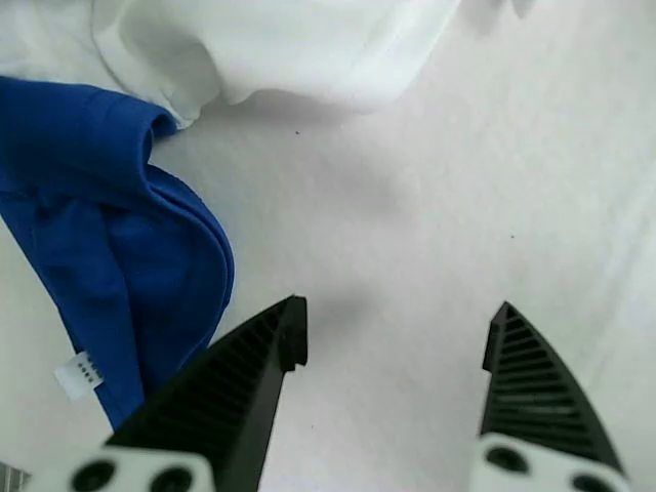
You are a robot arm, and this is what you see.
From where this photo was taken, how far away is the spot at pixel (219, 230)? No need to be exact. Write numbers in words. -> Fifteen centimetres
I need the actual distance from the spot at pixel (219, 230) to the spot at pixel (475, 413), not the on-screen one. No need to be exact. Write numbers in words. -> Eleven centimetres
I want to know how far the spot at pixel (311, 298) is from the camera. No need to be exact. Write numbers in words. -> Seventeen centimetres
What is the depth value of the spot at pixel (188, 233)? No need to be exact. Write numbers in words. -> Sixteen centimetres
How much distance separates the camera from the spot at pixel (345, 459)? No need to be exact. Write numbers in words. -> Nineteen centimetres
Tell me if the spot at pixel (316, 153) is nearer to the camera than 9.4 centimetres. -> No
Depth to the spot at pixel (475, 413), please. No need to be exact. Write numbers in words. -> Seventeen centimetres
